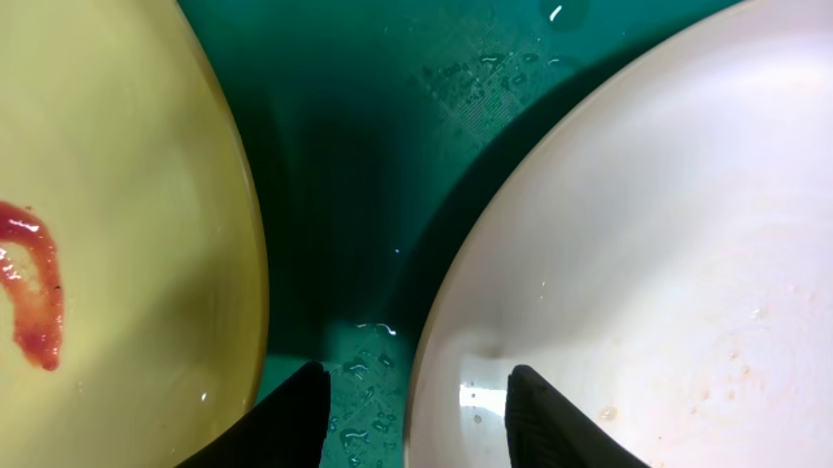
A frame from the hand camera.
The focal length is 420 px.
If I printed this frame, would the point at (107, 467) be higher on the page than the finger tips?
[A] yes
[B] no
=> B
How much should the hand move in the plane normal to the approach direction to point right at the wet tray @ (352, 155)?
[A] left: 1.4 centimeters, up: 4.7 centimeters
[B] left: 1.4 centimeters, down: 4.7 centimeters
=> A
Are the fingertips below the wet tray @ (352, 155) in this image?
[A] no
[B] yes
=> B
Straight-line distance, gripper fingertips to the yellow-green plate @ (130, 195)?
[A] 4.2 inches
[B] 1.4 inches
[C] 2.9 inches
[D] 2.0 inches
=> C
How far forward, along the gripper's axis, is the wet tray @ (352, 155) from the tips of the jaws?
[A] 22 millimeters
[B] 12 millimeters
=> A
